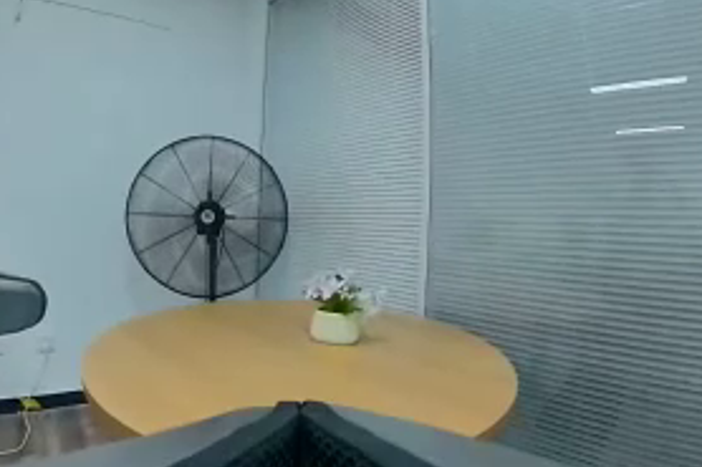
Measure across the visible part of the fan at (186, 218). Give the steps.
Physical size ≈ 76.6 cm
Endpoints: (127, 218), (286, 218)
Size in the image = 286 - 127 = 159 px
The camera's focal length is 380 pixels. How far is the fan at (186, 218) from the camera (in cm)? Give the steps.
Depth = focal length × physical size / size in the image = 380 × 76.6 / 159 = 183.1 cm
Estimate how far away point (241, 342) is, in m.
0.907
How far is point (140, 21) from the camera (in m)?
1.924
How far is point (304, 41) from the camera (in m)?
1.883
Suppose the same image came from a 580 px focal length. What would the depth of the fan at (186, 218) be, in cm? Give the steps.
Depth = focal length × physical size / size in the image = 580 × 76.6 / 159 = 279.4 cm
